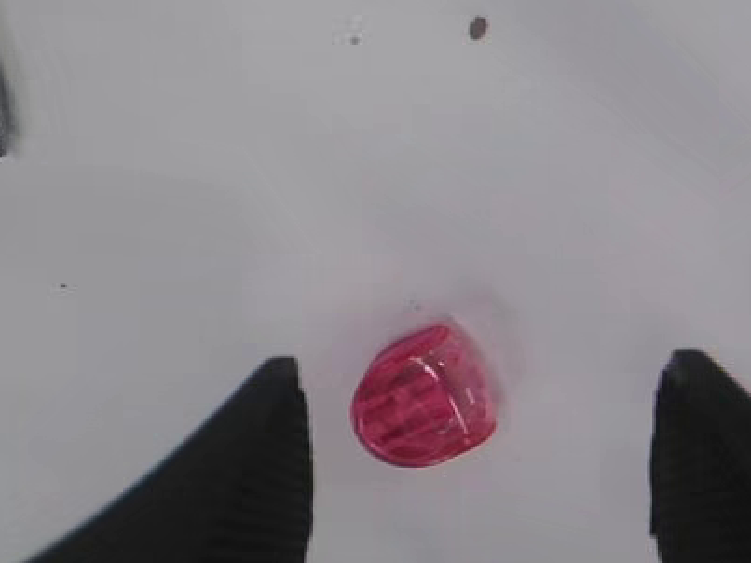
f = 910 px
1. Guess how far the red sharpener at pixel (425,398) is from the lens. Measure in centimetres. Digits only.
27.6
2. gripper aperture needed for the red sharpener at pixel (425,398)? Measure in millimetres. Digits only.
44
